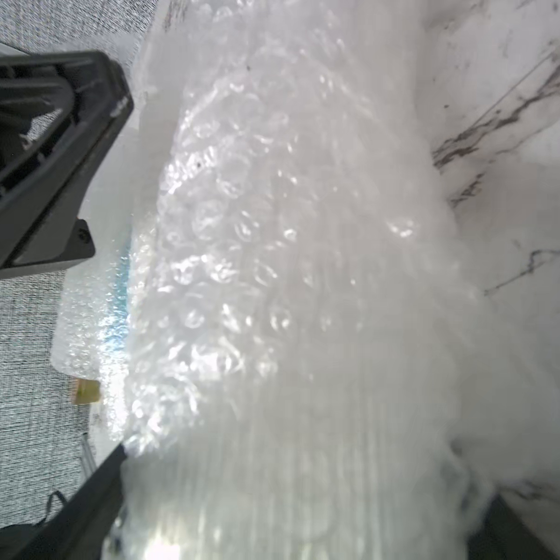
Straight-line range from the fingertips to the bubble wrap at 359,423: 1.5 inches.
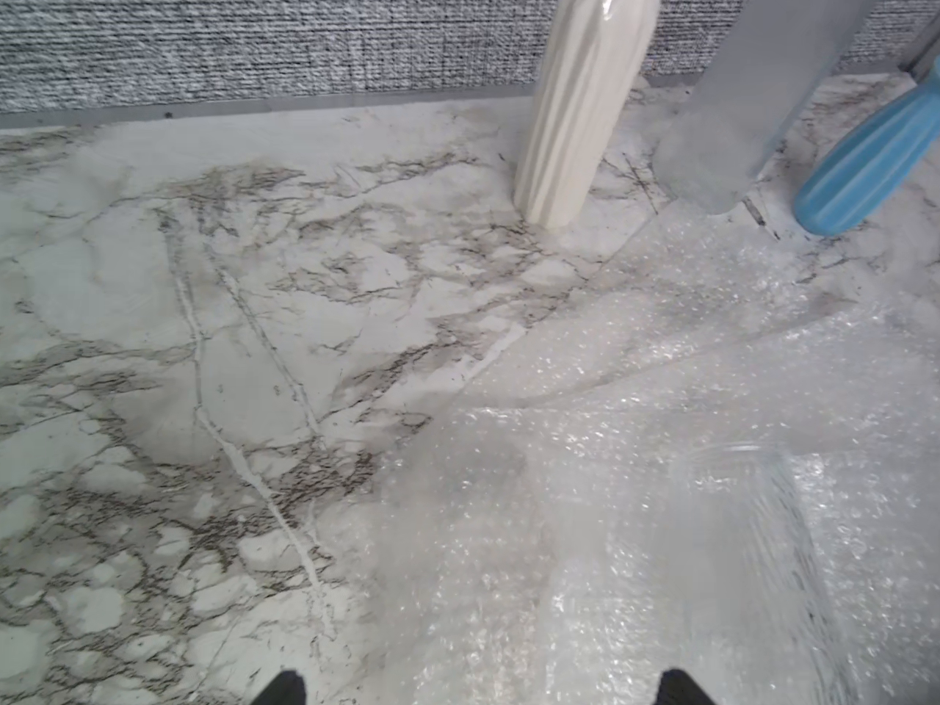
Straight-line range from the fingertips to the cream ribbed vase at 601,30: 12.2 inches.
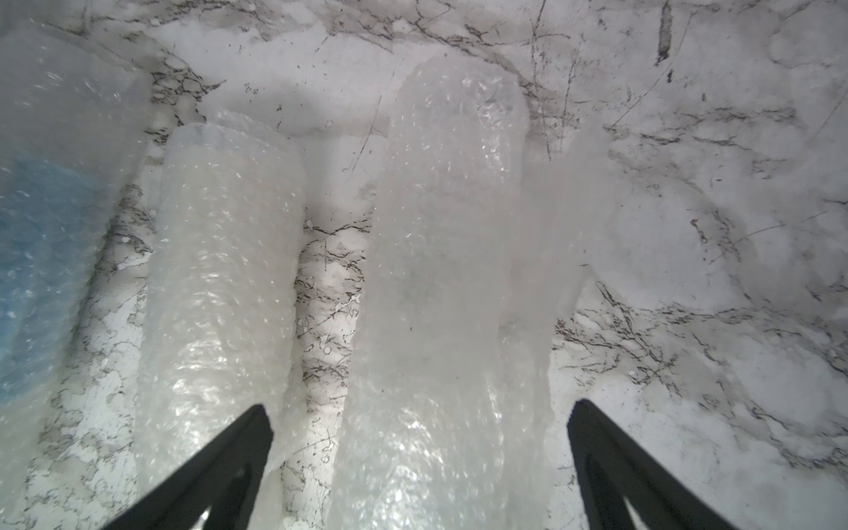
Straight-line range from the fingertips to the bubble wrap at 75,100: 9.2 inches.
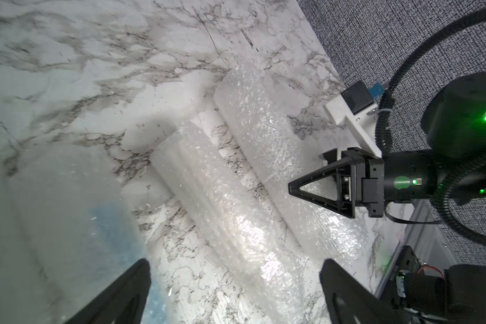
Straight-line range from the fingertips to the bubble wrap at 233,220: 4.0 inches.
